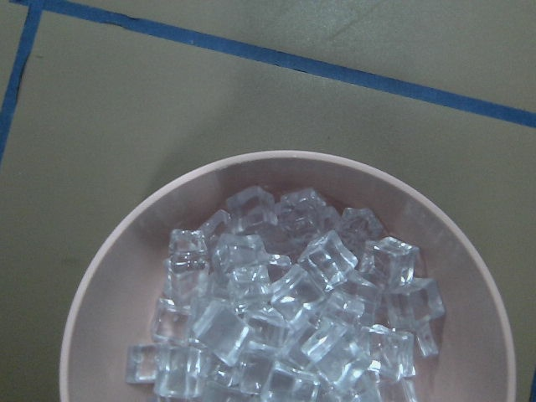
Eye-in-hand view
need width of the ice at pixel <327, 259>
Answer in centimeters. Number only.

2.7

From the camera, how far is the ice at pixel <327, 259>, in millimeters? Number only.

212

